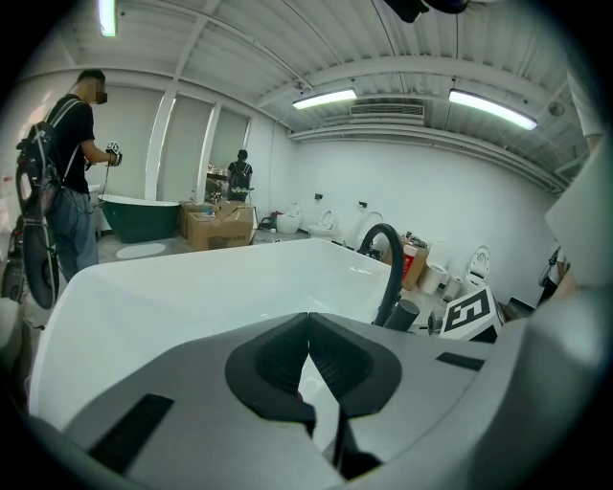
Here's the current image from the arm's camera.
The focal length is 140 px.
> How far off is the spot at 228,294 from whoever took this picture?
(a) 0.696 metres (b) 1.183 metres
(a)
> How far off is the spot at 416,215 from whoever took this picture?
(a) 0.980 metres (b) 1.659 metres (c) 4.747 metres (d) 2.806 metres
(d)
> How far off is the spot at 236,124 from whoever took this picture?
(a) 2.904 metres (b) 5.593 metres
(a)
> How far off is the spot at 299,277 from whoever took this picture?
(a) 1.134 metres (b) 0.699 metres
(a)
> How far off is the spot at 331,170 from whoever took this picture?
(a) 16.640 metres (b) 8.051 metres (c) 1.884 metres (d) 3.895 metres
(d)
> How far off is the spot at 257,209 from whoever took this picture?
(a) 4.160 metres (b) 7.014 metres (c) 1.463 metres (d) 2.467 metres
(a)
